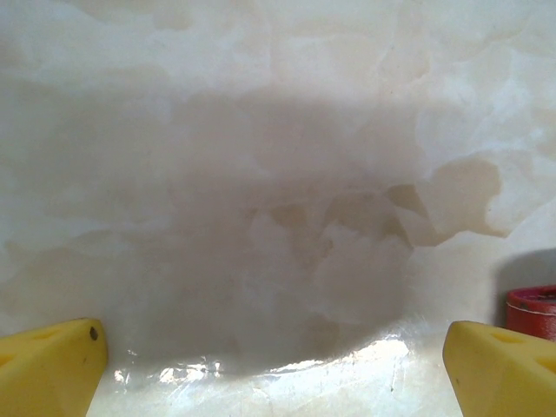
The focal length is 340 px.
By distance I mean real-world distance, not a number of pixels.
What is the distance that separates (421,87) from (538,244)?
6.8cm

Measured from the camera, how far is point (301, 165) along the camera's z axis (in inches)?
3.87

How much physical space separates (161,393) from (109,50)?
3.73 inches

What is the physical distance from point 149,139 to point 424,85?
8.2 centimetres

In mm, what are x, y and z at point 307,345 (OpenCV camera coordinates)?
(11, 41, 104)

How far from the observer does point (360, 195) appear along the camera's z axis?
102 mm

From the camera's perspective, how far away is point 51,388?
0.07 meters

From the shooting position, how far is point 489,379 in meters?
0.08

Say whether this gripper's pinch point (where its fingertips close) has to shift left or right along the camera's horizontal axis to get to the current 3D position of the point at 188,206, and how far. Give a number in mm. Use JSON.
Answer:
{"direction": "left", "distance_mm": 24}

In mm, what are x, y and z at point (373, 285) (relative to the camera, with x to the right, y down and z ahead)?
(32, 23, 106)

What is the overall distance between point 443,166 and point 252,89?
0.208 ft

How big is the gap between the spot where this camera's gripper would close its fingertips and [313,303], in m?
0.02

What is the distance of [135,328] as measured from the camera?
9.5 centimetres

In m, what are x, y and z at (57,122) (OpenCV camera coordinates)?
(-0.055, -0.023, 0.086)

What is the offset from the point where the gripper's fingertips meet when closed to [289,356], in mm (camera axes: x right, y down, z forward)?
(5, 10, 10)

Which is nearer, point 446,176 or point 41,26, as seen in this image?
point 41,26

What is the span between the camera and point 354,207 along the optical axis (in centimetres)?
10.3

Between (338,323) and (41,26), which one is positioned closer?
(41,26)

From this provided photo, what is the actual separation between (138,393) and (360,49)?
117mm

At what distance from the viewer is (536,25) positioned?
0.352 ft

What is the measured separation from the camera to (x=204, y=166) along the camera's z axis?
0.307ft

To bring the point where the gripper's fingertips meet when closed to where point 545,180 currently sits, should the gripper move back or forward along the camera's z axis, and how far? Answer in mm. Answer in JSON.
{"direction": "forward", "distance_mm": 20}

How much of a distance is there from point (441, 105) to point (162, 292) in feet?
0.33

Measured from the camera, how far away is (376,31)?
0.10 m
